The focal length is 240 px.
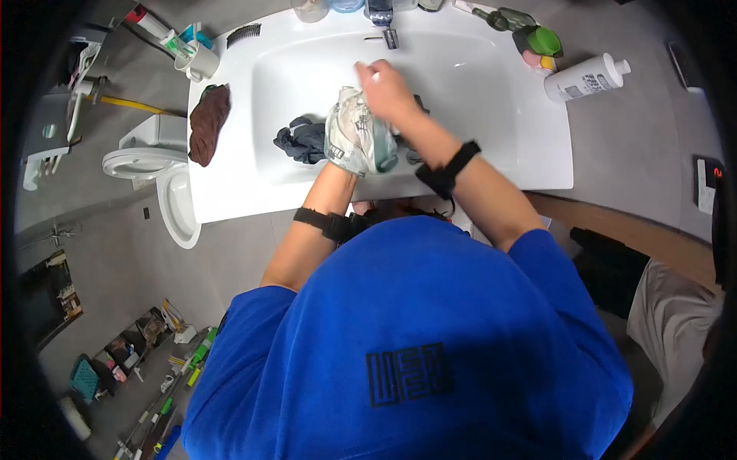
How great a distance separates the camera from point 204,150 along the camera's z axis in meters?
0.41

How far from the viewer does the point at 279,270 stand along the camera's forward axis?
29.9 centimetres

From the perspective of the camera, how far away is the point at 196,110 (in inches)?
14.44

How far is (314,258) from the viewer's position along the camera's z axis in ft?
1.01

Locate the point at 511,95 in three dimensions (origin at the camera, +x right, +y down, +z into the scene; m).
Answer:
(0.336, -0.336, 0.428)

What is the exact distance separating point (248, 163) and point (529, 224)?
1.781 feet

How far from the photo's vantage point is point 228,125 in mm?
432

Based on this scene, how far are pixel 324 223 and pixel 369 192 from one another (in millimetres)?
164

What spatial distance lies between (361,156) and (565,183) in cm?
55.9

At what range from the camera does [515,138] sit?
45.5cm

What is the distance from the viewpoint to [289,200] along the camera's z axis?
498 millimetres

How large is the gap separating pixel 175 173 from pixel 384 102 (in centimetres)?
134.1

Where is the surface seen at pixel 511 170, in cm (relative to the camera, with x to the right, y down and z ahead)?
(32.4, -14.9, 47.2)

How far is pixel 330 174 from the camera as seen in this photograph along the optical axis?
0.33m

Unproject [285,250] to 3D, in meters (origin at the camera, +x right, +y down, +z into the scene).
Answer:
(-0.121, 0.023, 0.307)

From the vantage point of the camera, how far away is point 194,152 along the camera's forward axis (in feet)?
1.30
